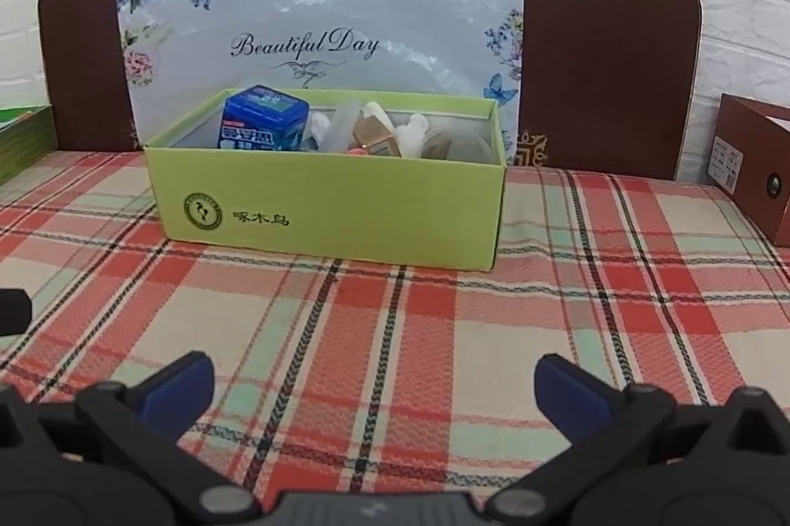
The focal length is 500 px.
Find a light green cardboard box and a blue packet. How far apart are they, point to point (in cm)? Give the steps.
Light green cardboard box: at (328, 219), depth ~ 36.2 cm
Blue packet: at (264, 122), depth ~ 35.4 cm
Difference in the image plane ~ 8.6 cm
Depth difference = 36.2 - 35.4 = 0.8 cm
Total distance = sqrt(difference in the image plane**2 + depth difference**2) = sqrt(8.6**2 + 0.8**2) = 8.6 cm
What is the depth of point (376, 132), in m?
0.367
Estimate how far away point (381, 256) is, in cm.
37.3
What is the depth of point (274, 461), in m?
0.225
